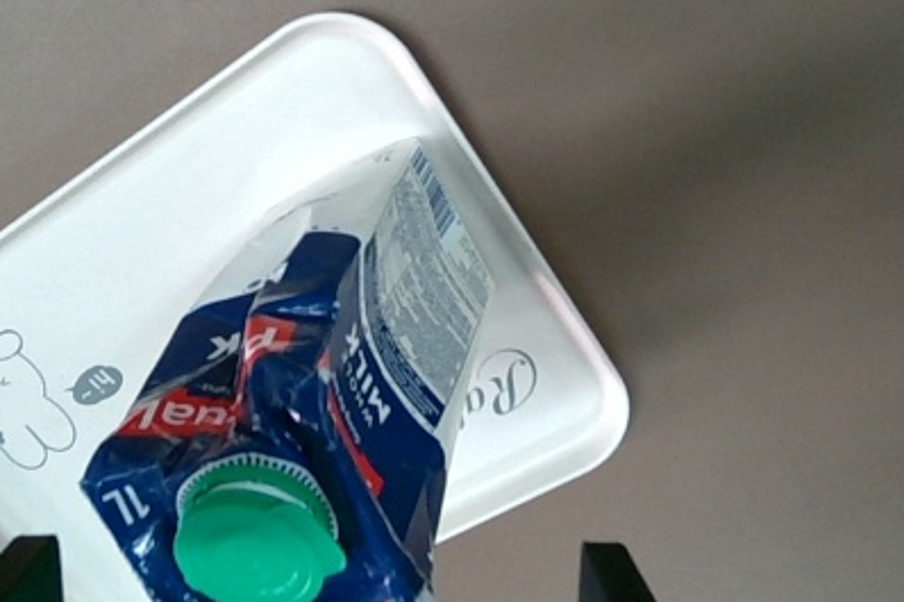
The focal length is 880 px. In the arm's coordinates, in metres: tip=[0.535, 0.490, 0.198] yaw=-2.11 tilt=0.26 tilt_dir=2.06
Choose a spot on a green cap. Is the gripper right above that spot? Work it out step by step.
Green cap: at (257, 548)
Where the gripper would land: (332, 552)
Gap right in the image ≈ -0.014 m
Gap up in the image ≈ 0.001 m
Image right, in the arm's axes = (cos(yaw), sin(yaw)) = (cos(-2.11), sin(-2.11)) = (-0.513, -0.858)
Image up, in the arm's axes = (-sin(yaw), cos(yaw)) = (0.858, -0.513)
Move = gap right × image right + gap up × image up = -0.014 × (-0.513, -0.858) + 0.001 × (0.858, -0.513) = (0.008, 0.011) m
Goal = tip + move = (0.535, 0.490) + (0.008, 0.011) = (0.543, 0.501) m
Distance to move = √(0.008² + 0.011²) = 0.014 m
Lined up (within 0.02 m)? 0.014 < 0.02, so yes
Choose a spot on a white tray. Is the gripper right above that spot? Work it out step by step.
White tray: at (96, 273)
Where the gripper would land: (332, 552)
Gap right in the image ≈ -0.138 m
Gap up in the image ≈ -0.023 m, ignoring height (the point only appears above the landing spot because of the viewpoint)
Image right, in the arm's axes = (cos(yaw), sin(yaw)) = (cos(-2.11), sin(-2.11)) = (-0.513, -0.858)
Image up, in the arm's axes = (-sin(yaw), cos(yaw)) = (0.858, -0.513)
Move = gap right × image right + gap up × image up = -0.138 × (-0.513, -0.858) + (-0.023) × (0.858, -0.513) = (0.051, 0.130) m
Goal = tip + move = (0.535, 0.490) + (0.051, 0.130) = (0.586, 0.620) m
Distance to move = √(0.051² + 0.130²) = 0.140 m
Lined up (within 0.02 m)? 0.140 ≥ 0.02, so no
